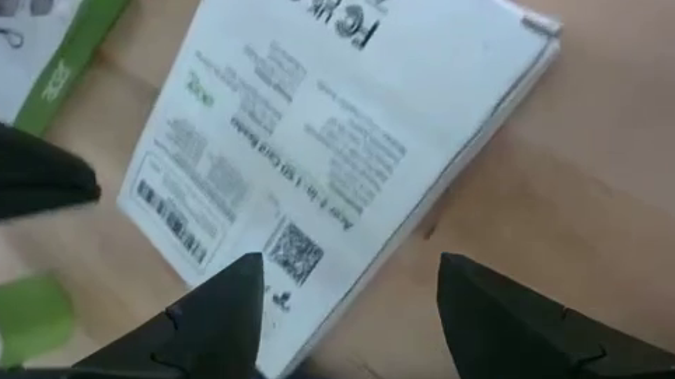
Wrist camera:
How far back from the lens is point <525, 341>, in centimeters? 7.2 centimeters.
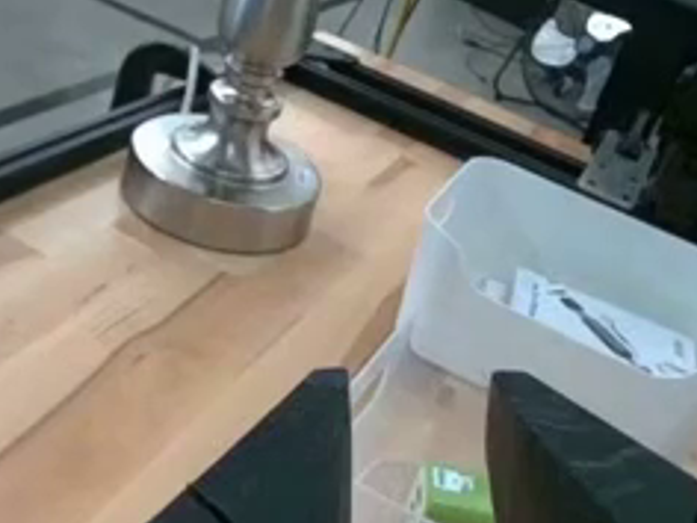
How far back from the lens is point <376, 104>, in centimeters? 80.4 centimeters.
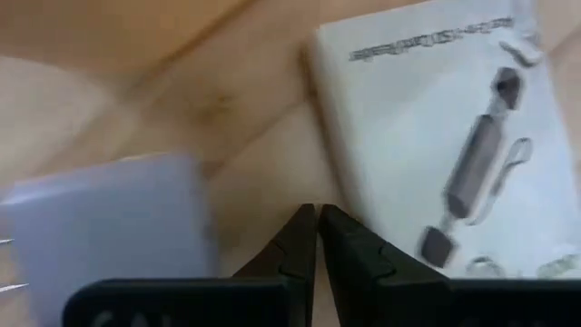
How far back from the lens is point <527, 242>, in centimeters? 10.7 centimeters.
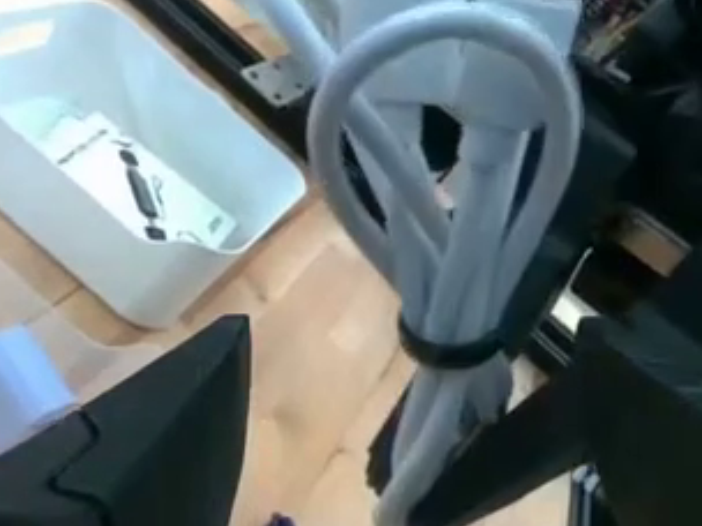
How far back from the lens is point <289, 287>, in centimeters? 57.3 centimeters.
